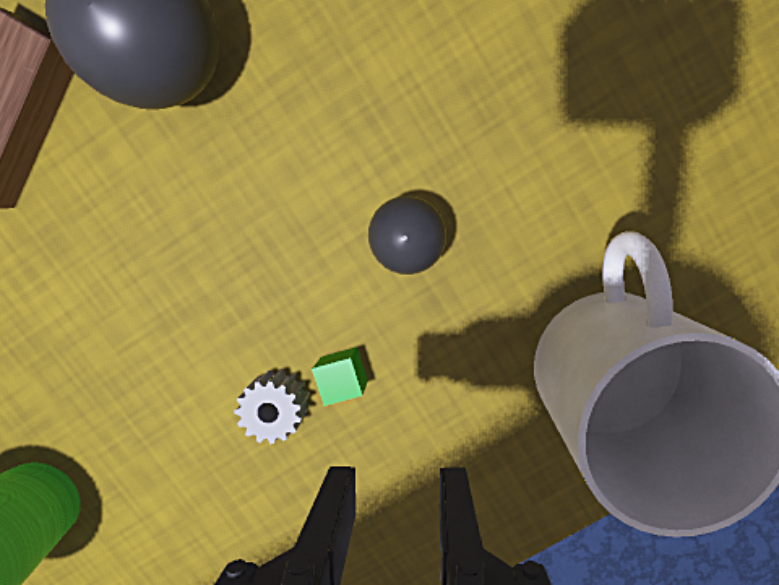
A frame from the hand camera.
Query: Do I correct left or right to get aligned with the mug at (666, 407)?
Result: right
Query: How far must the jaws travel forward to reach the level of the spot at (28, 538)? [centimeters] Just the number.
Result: 7.4
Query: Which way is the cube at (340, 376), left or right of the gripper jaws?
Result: left
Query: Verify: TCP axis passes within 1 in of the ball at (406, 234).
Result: No.
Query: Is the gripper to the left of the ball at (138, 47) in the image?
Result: No.
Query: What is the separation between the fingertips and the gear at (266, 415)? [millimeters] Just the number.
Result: 135
